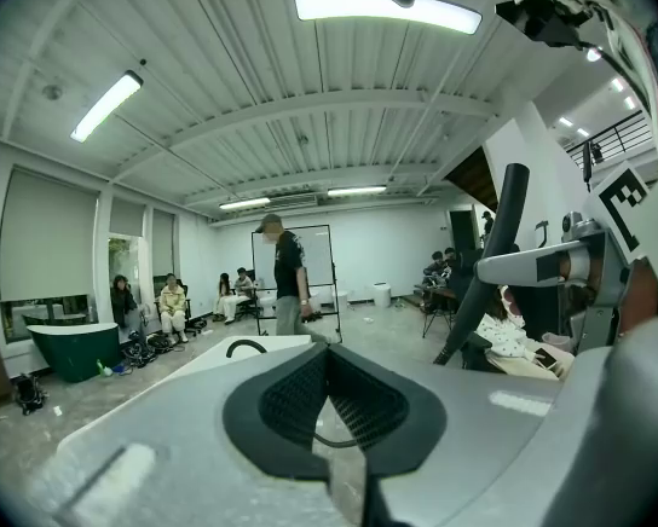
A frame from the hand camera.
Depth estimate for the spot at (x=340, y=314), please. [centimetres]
Approximately 369.7 cm
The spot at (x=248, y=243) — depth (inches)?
Approximately 179.6 in
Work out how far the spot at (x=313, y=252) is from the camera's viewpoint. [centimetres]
Approximately 258.7 cm
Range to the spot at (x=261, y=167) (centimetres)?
Approximately 272.5 cm
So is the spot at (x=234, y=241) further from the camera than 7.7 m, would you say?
No
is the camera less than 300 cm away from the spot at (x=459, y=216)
No
